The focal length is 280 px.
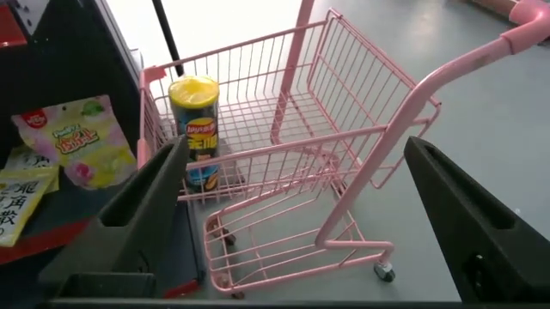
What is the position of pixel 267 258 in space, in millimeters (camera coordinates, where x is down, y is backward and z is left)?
(404, -1075, 24)

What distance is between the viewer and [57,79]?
509mm

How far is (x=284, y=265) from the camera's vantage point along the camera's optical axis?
105.9cm

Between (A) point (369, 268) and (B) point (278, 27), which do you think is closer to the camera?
(A) point (369, 268)

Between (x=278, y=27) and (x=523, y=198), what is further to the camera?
(x=278, y=27)

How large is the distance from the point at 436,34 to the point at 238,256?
92.95 inches

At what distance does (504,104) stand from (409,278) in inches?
53.00

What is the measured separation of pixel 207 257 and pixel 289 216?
400mm

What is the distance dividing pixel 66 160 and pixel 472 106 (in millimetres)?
2001

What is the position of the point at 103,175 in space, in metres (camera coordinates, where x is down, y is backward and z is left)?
(0.049, -0.618, 0.375)

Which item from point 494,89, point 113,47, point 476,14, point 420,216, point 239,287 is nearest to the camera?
point 113,47

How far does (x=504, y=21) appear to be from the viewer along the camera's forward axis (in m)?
2.39

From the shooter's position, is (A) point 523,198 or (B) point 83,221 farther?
(A) point 523,198

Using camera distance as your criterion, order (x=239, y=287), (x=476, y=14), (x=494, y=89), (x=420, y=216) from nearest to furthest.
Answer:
(x=239, y=287) < (x=420, y=216) < (x=494, y=89) < (x=476, y=14)

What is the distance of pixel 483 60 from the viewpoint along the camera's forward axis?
37.4cm

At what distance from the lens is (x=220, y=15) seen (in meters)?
2.41

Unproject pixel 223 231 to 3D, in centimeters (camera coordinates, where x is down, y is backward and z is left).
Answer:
(29.7, -107.0, 19.3)

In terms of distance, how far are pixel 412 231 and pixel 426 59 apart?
1.48 meters

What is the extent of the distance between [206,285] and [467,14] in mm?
3028

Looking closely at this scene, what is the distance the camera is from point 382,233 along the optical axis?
1.17 metres

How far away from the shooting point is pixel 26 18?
0.32m

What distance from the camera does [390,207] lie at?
48.99 inches

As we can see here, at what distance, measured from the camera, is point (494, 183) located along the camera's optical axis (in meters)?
1.36
